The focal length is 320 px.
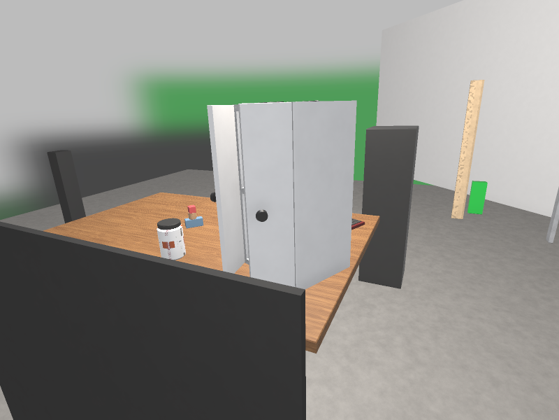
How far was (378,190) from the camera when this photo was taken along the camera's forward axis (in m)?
2.103

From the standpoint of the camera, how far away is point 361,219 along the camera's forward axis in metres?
1.350

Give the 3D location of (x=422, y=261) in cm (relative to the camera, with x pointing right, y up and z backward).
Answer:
(118.2, -42.5, -262.2)

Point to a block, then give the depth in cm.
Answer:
[193,222], 131.6 cm

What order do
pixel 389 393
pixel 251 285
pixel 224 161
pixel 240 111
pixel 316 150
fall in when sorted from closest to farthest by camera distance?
pixel 251 285 → pixel 240 111 → pixel 316 150 → pixel 224 161 → pixel 389 393

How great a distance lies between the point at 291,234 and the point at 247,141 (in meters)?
0.244

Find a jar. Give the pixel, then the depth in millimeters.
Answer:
(171, 239), 1006 millimeters

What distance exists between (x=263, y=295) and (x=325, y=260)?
0.374m

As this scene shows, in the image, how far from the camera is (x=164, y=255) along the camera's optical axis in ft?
3.360

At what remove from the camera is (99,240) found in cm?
121.8

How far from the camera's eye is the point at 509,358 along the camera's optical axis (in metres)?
1.613

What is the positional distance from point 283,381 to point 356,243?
24.77 inches

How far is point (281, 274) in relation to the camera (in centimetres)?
78.7

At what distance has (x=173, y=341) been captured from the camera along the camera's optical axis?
68.3cm

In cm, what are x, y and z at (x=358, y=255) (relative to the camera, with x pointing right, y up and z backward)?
(25.7, -14.8, -102.6)

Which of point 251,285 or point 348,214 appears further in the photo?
point 348,214

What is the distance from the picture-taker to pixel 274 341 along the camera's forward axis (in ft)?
1.824

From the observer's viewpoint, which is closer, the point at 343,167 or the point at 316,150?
the point at 316,150

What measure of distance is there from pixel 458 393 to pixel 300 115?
146.9 centimetres
